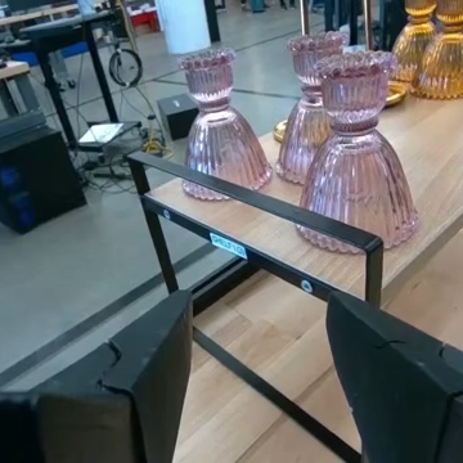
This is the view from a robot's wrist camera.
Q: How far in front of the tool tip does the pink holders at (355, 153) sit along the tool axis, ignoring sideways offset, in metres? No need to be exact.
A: It's 0.13 metres.
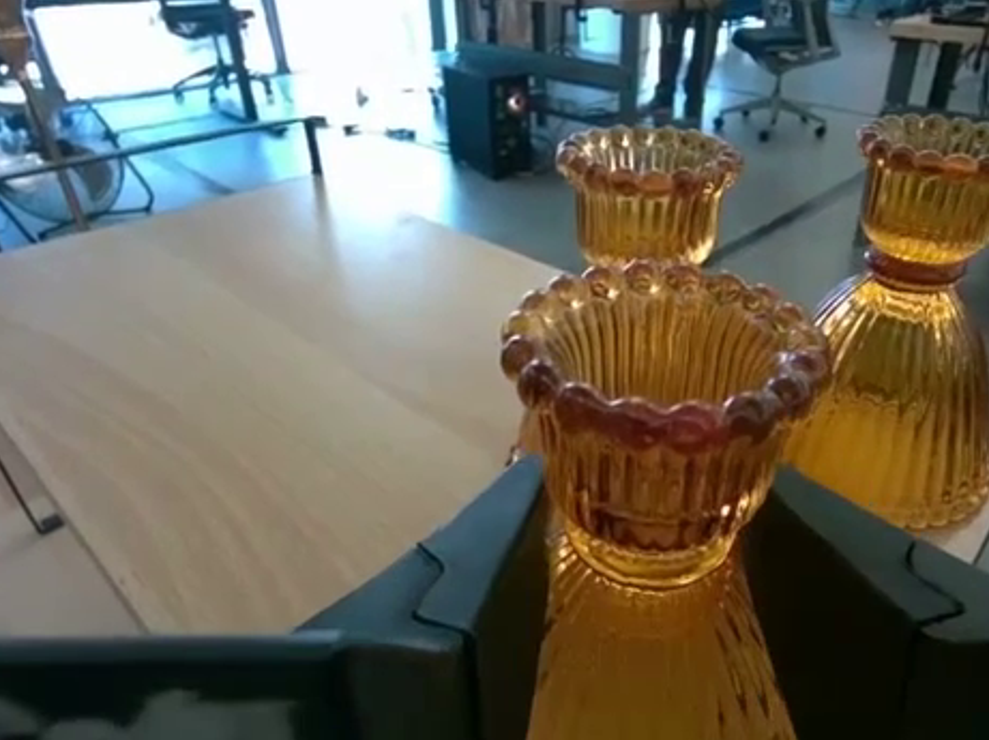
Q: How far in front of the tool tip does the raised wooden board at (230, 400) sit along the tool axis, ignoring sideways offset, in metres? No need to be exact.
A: It's 0.11 metres.
